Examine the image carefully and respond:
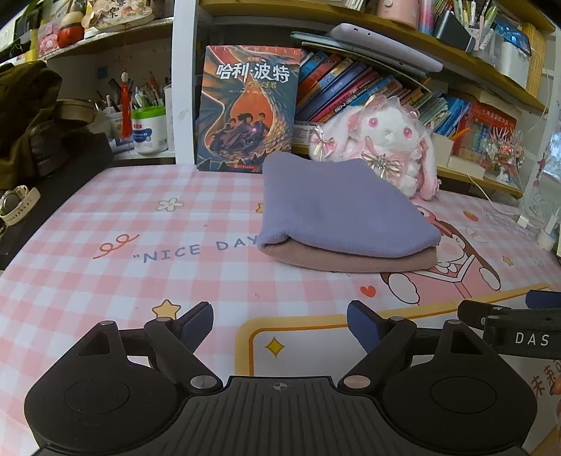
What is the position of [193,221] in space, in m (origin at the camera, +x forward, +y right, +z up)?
(0.313, -0.110, 0.026)

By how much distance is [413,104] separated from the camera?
0.481 m

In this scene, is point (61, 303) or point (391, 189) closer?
point (61, 303)

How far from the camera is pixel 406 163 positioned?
396mm

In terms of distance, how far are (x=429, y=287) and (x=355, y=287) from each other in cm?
9.1

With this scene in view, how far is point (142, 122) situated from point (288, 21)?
1.217 feet

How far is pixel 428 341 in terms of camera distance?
0.081 m

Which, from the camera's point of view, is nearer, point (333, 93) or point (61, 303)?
point (61, 303)

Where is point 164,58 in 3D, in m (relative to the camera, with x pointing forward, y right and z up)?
(0.536, -0.321, 0.506)

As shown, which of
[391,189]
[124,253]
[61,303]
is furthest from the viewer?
[391,189]

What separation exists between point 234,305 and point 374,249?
139 mm

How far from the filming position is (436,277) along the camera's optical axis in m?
0.267

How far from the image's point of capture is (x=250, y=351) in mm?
183

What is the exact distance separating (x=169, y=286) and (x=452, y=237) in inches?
15.30

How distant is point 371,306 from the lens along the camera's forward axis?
9.00 inches

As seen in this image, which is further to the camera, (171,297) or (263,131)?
(263,131)

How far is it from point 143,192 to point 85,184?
153 mm

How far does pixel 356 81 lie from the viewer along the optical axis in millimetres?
452

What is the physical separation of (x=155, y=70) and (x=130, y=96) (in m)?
0.114

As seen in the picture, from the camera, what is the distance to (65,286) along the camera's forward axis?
20.2cm

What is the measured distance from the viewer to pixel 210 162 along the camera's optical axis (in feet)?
1.411

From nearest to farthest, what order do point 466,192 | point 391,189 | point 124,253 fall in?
point 124,253, point 391,189, point 466,192

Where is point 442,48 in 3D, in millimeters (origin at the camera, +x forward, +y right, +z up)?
(335, 318, 383)
